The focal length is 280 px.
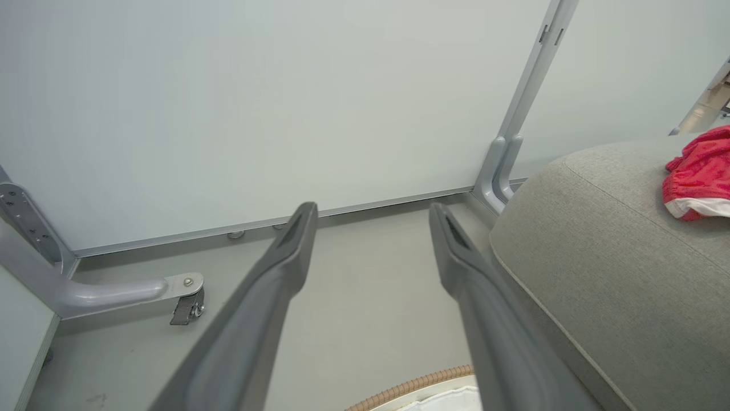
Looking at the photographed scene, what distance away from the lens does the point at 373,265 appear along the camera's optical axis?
2.085ft

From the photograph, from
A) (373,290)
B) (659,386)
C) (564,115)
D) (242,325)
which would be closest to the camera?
(242,325)

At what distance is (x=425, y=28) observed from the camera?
1.572 feet

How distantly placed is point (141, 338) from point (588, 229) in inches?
28.85

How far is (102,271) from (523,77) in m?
1.000

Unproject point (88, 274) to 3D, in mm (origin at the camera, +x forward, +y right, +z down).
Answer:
(527, -557, 157)

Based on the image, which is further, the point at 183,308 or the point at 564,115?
the point at 564,115

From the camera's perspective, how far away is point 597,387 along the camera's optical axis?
15.94 inches

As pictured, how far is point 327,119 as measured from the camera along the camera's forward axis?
0.512 metres

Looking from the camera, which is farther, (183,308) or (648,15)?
(648,15)

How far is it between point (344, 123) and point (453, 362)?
1.570ft

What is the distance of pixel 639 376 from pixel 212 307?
0.671 m

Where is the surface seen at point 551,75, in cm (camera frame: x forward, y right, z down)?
(66.0, 44.8, -29.2)

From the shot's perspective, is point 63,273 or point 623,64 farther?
point 623,64

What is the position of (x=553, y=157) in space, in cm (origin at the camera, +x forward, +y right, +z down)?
(87.3, 59.5, -12.3)

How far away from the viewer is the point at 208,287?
54.4 cm

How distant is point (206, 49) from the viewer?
379 mm

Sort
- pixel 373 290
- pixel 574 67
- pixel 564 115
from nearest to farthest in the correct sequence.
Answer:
1. pixel 373 290
2. pixel 574 67
3. pixel 564 115

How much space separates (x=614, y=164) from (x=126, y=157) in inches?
29.97

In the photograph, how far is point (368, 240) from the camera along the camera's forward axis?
2.276 ft

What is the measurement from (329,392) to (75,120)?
21.54 inches

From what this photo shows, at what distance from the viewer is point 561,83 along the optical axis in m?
0.687

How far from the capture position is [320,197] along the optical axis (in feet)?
2.029
